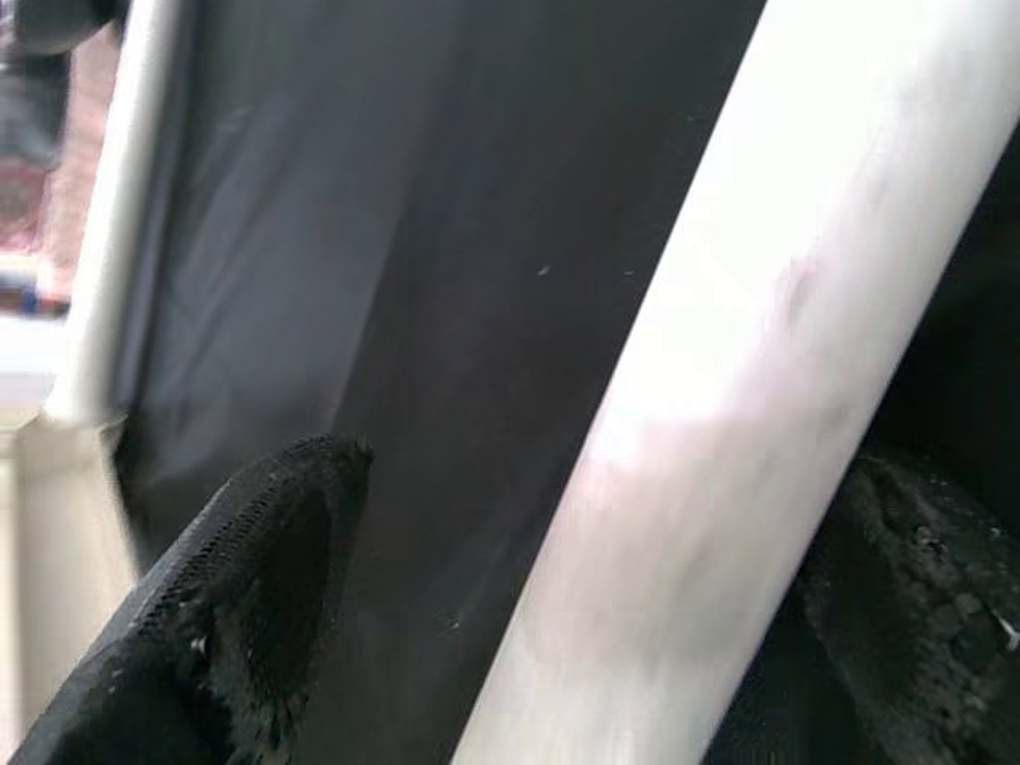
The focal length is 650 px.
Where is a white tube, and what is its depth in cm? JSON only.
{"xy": [869, 118], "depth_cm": 6.7}
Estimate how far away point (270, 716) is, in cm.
6.7
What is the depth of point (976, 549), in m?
0.063
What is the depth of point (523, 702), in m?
0.086
